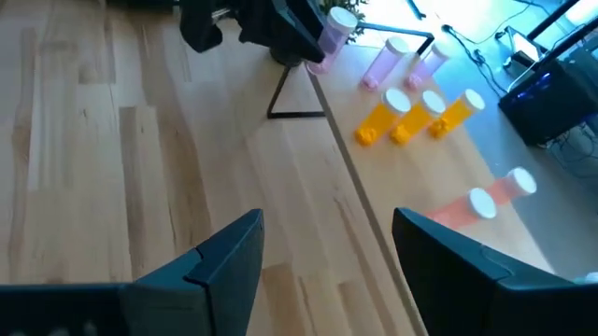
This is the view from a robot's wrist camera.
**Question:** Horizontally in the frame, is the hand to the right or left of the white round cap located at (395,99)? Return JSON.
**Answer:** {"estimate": "left"}

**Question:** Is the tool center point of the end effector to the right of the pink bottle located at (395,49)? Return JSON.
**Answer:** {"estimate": false}

